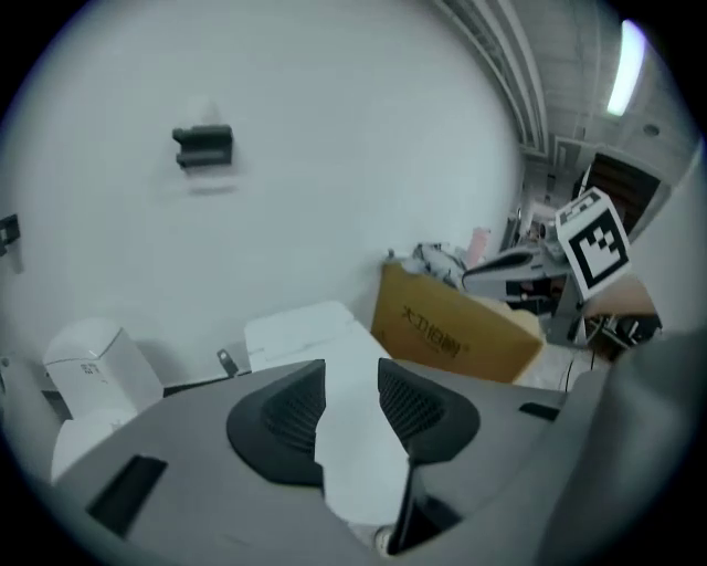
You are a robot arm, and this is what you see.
**depth check: point (336, 323) beyond point (294, 303)?**
No.

**Please report the distance between the lens and point (275, 150).**
18.2 inches.

**In this picture, how far from the camera is point (211, 366)?**
25.2 inches.

**What is the depth value of point (256, 296)?**
25.6 inches.

**Tell me how far into the scene point (368, 257) sits, measured from the camera.**
34.7 inches.

**Under 14 inches from the camera, point (451, 266)?**
No.

